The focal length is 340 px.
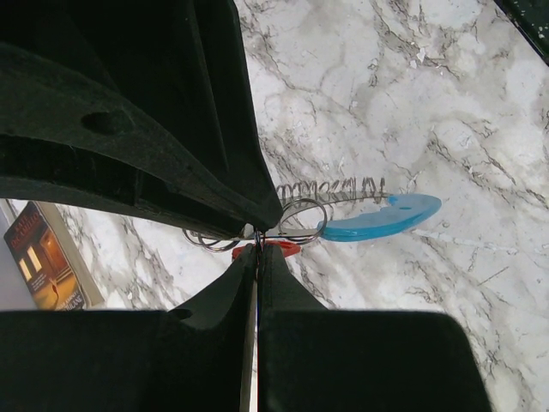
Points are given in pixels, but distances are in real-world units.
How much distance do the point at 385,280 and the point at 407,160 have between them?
0.420ft

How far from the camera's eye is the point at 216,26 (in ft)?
0.33

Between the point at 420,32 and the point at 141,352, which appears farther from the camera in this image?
the point at 420,32

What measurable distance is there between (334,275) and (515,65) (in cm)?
26.8

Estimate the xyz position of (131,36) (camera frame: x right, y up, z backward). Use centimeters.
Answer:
(-3.6, 4.3, -8.2)

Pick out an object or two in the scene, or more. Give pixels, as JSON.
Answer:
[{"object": "red key", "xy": [286, 247]}, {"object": "keyring", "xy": [300, 219]}]

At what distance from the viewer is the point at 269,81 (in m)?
0.39

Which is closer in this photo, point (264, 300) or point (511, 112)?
point (264, 300)

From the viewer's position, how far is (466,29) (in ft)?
1.04

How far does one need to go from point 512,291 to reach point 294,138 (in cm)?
26.9

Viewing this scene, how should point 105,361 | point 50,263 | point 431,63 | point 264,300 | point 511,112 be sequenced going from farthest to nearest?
point 50,263 > point 431,63 > point 511,112 > point 264,300 > point 105,361

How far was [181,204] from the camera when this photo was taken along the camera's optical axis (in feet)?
0.38

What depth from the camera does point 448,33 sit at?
1.062ft

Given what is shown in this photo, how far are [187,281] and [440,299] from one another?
31.1 cm

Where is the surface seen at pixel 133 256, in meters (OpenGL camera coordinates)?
(-0.210, -0.066, -0.487)

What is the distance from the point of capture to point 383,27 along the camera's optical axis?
0.34 meters

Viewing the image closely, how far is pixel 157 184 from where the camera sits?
0.353 feet

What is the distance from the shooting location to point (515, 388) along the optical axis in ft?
1.06
